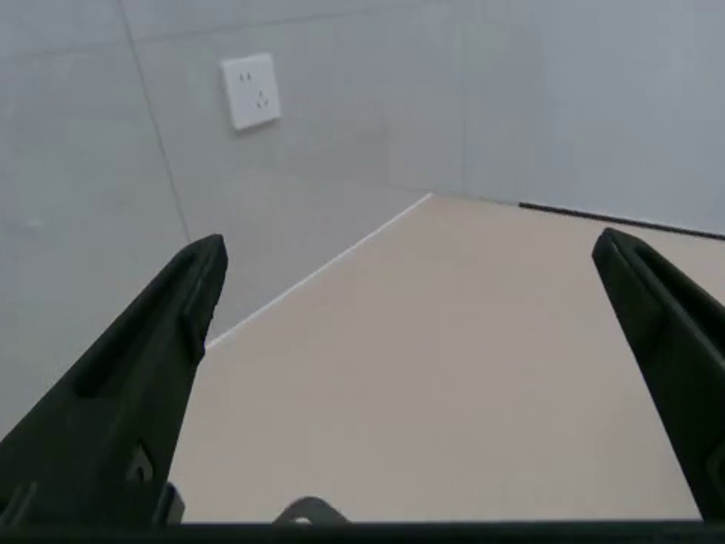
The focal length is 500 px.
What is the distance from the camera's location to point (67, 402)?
0.077 metres

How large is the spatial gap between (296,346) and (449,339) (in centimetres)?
19.2

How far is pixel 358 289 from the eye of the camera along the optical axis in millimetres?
733

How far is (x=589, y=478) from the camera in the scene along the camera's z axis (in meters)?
0.416

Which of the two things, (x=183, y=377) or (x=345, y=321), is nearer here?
(x=183, y=377)

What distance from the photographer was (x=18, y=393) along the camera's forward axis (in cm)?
45.9

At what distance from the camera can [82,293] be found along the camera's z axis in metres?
0.491

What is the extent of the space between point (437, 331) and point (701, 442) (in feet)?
1.781

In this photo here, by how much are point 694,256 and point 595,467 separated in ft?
1.598

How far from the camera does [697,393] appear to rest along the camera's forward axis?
0.085m

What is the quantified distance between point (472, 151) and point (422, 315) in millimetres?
669

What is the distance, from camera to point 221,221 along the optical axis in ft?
2.022

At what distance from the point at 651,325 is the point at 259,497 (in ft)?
1.346

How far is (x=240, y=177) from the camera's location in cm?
62.7

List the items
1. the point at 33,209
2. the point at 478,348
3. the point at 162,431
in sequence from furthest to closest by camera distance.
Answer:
the point at 478,348 > the point at 33,209 > the point at 162,431

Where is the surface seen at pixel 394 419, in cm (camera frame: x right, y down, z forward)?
(3.2, 15.2, 49.7)

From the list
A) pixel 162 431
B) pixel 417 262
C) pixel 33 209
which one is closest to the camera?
pixel 162 431

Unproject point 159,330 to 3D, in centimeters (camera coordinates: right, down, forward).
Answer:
(-3.9, 1.1, 9.3)

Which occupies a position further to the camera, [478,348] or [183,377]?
[478,348]

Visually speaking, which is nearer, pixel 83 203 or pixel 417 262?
pixel 83 203

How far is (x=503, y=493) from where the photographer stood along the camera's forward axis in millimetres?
410

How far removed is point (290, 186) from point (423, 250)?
0.838 ft

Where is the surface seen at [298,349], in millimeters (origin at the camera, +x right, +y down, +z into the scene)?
(-81, 99, 614)
